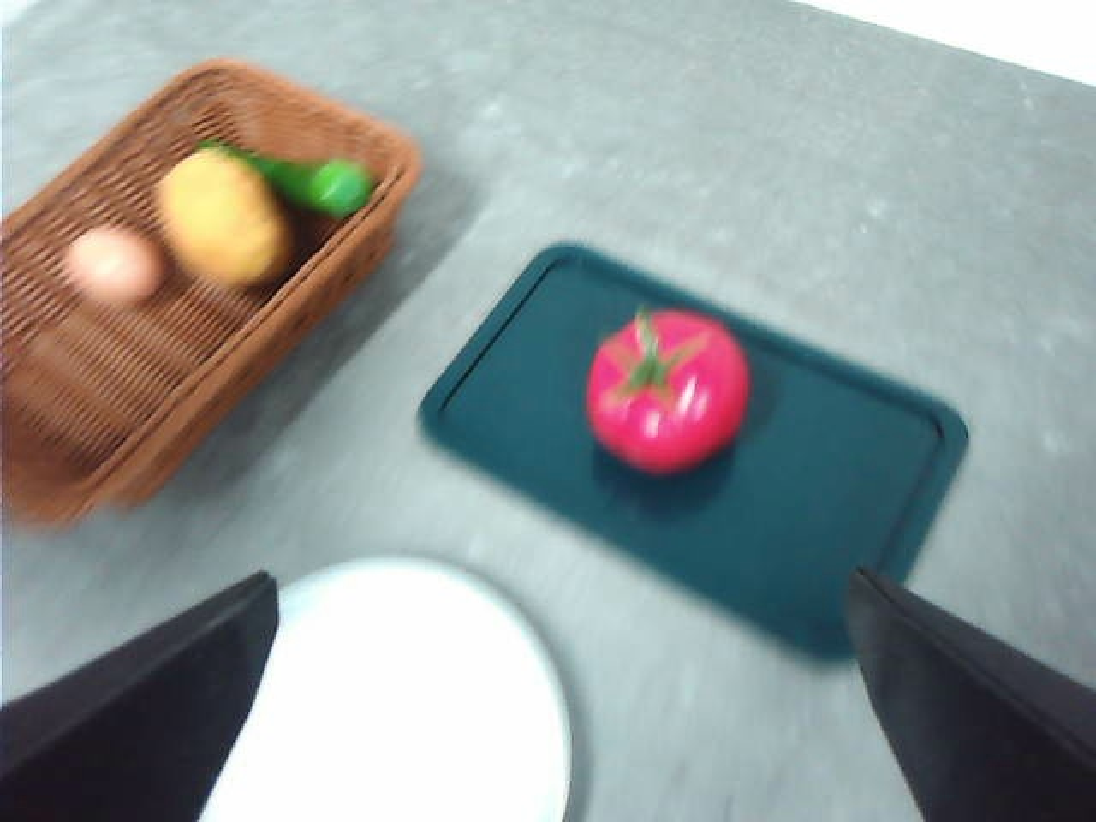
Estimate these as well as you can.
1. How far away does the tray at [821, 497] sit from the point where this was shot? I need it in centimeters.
39.6 centimeters.
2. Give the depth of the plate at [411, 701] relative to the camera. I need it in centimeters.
36.7 centimeters.
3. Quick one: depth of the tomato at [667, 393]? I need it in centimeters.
35.9 centimeters.
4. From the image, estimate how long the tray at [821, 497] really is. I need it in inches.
10.4 inches.
